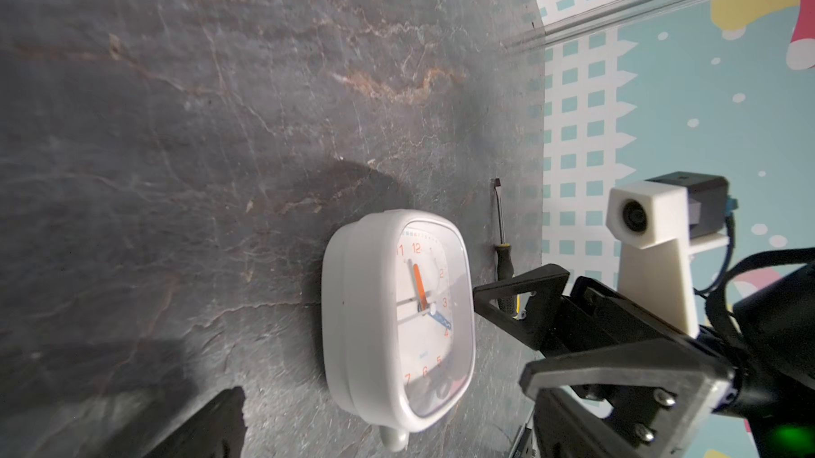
Measure the sideways offset of the screwdriver seen at (500, 237) from the jaws. Use millimetres.
Answer:
140 to the right
How much farther forward along the gripper's pointing direction is the screwdriver seen at (500, 237) than the fingertips? Use millimetres. Digits only.
Answer:
266
